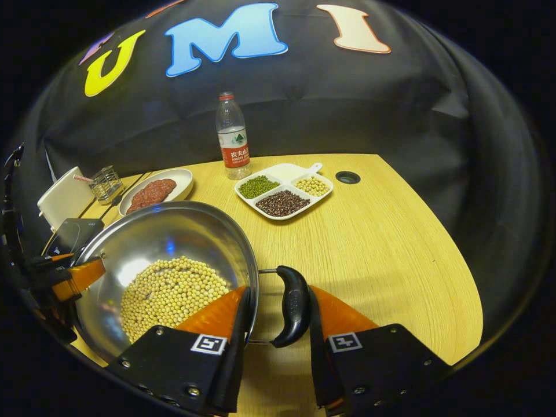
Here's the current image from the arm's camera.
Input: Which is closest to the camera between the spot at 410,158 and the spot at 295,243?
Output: spot at 295,243
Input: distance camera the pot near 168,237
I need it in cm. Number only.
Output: 22.9
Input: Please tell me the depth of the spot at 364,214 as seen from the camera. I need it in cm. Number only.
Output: 28.3
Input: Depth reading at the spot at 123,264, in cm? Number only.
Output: 19.2
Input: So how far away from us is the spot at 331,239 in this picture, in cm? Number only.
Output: 25.0
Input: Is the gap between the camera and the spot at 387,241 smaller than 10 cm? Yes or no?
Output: no
